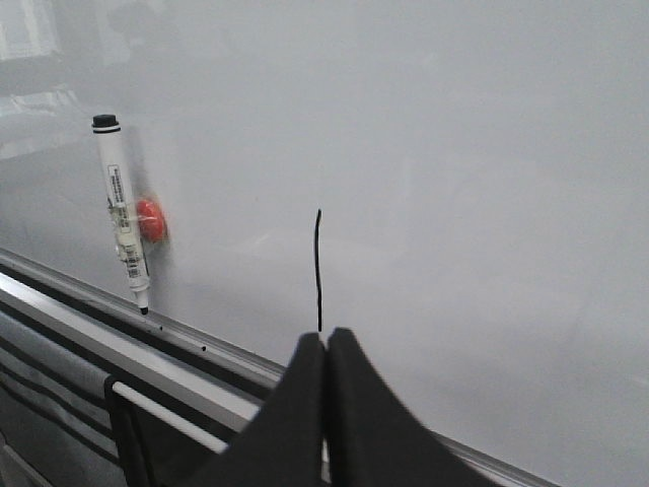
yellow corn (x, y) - can't see any yellow corn
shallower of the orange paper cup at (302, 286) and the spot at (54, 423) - not in view
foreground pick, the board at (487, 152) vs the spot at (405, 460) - the spot at (405, 460)
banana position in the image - not in view
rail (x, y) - (123, 329)
